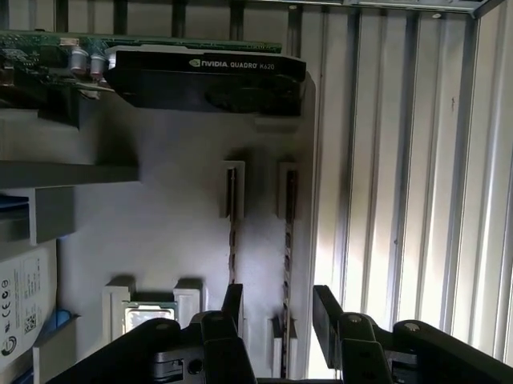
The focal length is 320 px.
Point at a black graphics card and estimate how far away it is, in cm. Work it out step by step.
Position in the image: (180, 79)
Endpoints: (103, 73), (303, 87)
Size in pixels = sqrt((303 - 103)^2 + (87 - 73)^2) = 200 px
Actual size: about 9.0 cm
Distance = focal length * actual size / size in pixels = 320 * 9.0 / 200 = 14.4 cm
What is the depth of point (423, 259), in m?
0.225
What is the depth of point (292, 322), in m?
0.217
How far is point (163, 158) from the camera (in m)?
0.210
